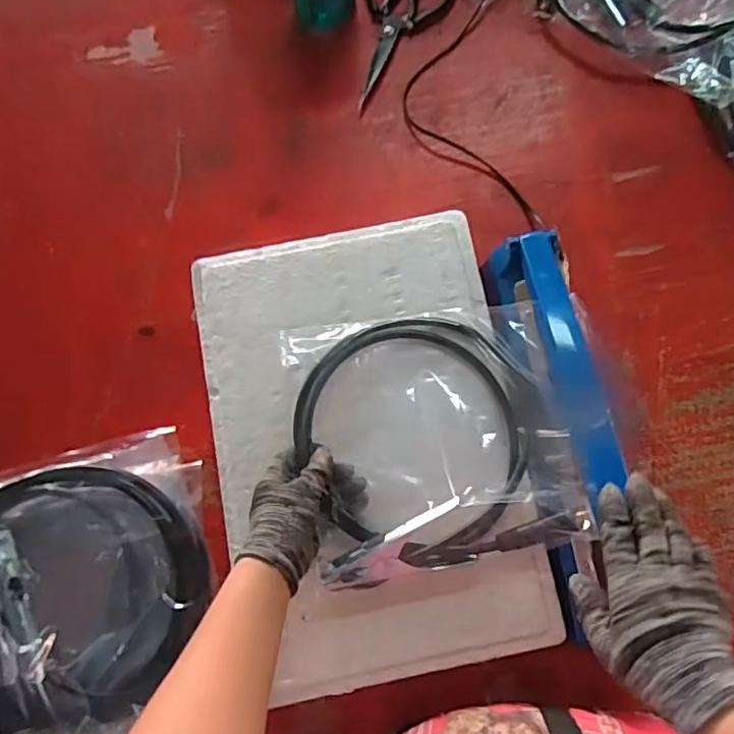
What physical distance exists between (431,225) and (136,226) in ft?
1.092

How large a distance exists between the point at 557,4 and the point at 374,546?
0.651m

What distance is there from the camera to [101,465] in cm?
56.4

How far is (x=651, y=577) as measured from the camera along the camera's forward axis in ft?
1.202

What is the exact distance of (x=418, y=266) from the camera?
1.956ft

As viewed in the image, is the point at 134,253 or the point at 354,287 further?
the point at 134,253

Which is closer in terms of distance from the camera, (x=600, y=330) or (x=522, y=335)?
(x=522, y=335)

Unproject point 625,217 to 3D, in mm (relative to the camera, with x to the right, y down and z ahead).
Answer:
(297, -169, 666)

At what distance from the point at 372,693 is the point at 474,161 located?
573mm

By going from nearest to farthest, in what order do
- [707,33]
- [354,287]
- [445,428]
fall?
1. [445,428]
2. [354,287]
3. [707,33]

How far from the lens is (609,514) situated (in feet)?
1.334

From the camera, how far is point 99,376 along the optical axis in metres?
0.664

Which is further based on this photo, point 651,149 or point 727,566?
point 651,149

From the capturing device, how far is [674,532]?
39.1 cm

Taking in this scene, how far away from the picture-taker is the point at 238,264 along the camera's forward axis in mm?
610

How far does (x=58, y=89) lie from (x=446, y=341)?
21.59 inches

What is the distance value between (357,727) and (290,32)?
0.756 metres

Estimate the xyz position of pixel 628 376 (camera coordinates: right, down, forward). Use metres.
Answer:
(0.282, 0.011, 0.616)

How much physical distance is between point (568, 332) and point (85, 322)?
502 mm

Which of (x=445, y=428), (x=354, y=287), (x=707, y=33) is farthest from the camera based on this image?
(x=707, y=33)

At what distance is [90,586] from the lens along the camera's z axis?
55.6 cm

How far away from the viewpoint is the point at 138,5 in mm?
765

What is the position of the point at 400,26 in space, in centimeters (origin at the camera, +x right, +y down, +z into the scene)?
(4.3, -39.9, 72.7)
